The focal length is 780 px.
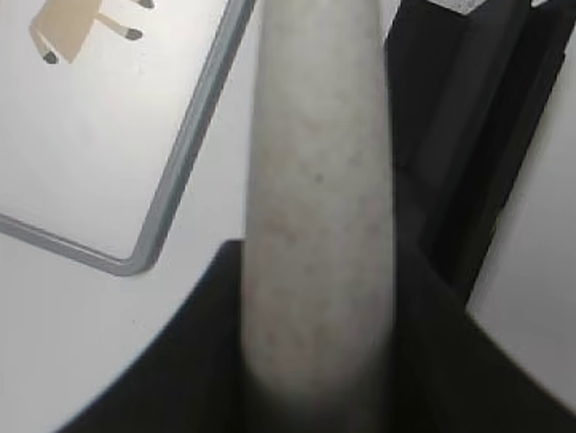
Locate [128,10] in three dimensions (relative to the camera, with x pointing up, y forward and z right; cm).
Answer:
(9.2, 34.8, -7.1)

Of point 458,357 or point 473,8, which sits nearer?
point 458,357

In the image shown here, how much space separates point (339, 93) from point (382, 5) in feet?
0.883

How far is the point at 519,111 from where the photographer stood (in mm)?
234

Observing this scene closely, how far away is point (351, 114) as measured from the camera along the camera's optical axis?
0.296 feet

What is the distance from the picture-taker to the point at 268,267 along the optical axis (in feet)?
0.301

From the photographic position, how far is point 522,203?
35.2 centimetres

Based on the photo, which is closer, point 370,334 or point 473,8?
point 370,334

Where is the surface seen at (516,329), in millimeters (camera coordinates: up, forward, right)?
(-51, 360, 104)

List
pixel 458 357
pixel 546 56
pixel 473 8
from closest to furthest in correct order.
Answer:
1. pixel 458 357
2. pixel 546 56
3. pixel 473 8

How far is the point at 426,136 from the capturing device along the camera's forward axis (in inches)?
12.75

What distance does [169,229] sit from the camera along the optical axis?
368 mm

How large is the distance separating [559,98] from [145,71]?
0.186 metres

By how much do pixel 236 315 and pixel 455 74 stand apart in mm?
234

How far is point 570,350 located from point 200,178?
186mm

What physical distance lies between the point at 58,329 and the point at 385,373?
0.308m

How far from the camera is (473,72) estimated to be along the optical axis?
0.260 m

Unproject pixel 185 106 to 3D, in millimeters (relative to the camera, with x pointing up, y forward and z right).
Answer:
(50, 353, -46)

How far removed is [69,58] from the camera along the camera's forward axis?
35.3 centimetres

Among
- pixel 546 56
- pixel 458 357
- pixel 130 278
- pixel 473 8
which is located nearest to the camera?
pixel 458 357

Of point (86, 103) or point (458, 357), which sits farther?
point (86, 103)

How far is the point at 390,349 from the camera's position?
0.095 m

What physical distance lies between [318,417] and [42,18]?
30.5 centimetres
